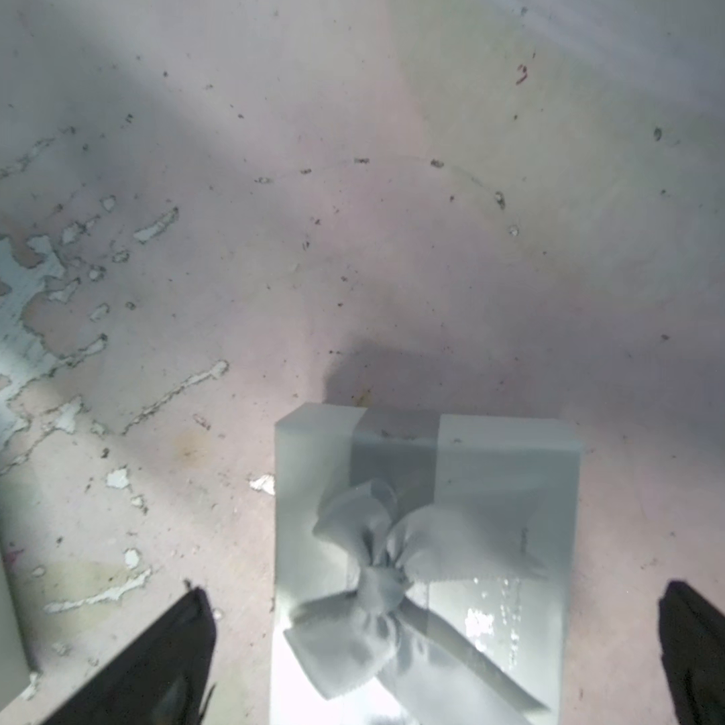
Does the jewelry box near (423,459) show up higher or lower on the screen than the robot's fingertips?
The jewelry box near (423,459) is higher in the camera image.
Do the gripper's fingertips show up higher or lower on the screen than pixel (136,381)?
In the shot, the gripper's fingertips appear lower than pixel (136,381).
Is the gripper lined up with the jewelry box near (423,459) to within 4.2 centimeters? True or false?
true
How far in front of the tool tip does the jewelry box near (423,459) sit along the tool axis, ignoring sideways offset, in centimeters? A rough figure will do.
Roughly 2 centimeters.
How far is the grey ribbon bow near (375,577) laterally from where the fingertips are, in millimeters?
Probably 12 millimeters to the left.
